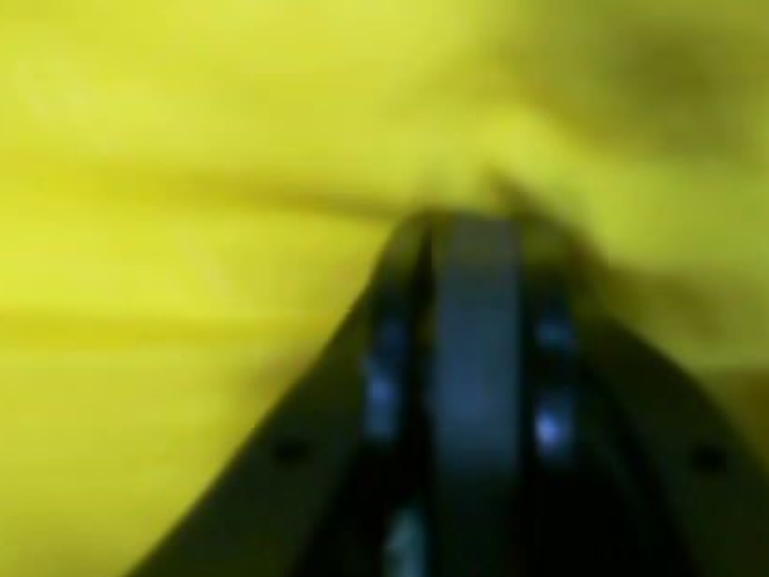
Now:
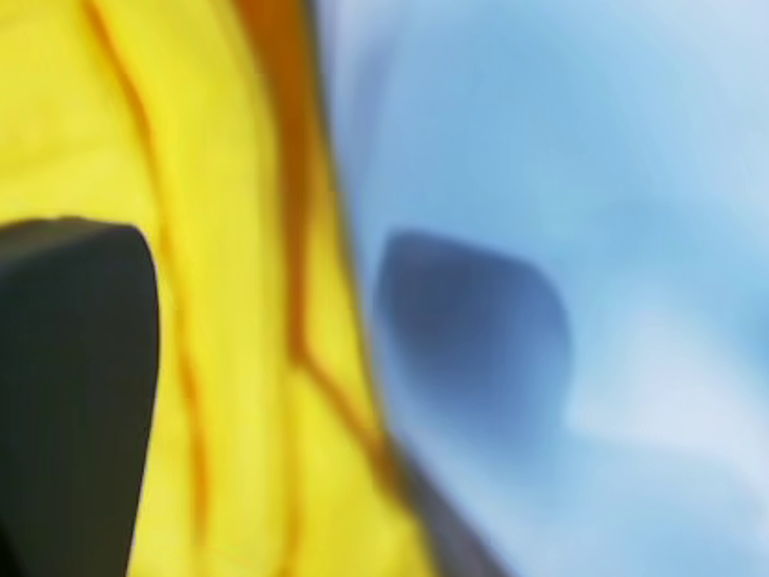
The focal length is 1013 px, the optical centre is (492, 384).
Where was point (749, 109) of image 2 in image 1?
out of view
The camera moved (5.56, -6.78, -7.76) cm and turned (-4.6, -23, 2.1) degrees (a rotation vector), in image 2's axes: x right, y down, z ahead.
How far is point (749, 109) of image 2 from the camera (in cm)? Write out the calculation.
Same point in image 1: out of view, so can't triangulate
Estimated depth ≈ 11.9 cm
